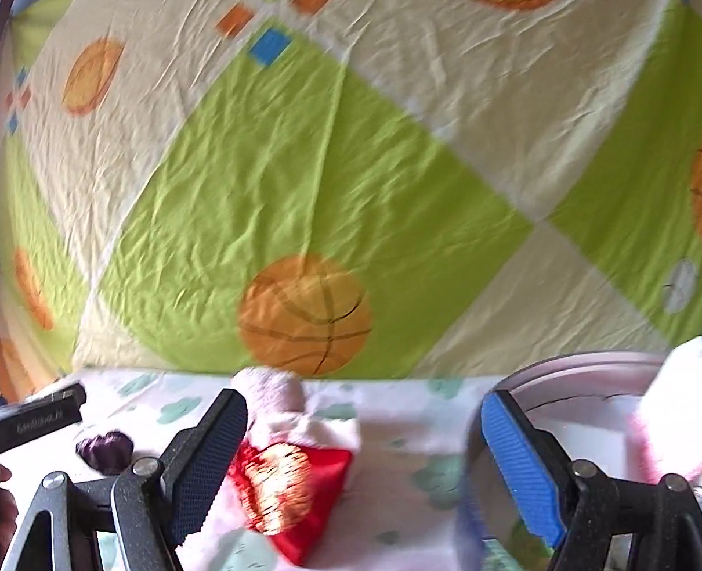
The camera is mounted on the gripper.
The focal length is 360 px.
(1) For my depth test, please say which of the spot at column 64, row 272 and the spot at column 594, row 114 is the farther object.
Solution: The spot at column 64, row 272
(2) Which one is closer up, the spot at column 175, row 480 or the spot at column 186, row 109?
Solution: The spot at column 175, row 480
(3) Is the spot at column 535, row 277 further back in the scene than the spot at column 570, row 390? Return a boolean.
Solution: True
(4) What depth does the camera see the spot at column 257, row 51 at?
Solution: 309 mm
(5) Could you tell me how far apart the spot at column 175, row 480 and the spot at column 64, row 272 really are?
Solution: 548 mm
